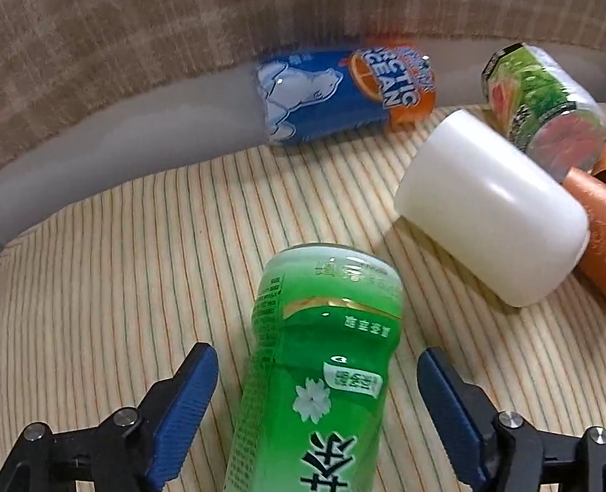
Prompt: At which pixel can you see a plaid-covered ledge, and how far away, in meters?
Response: (92,53), 0.158 m

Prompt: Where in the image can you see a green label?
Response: (549,101)

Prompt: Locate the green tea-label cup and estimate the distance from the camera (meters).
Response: (312,399), 0.109 m

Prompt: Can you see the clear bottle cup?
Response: No.

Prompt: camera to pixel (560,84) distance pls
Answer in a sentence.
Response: The depth is 0.169 m.

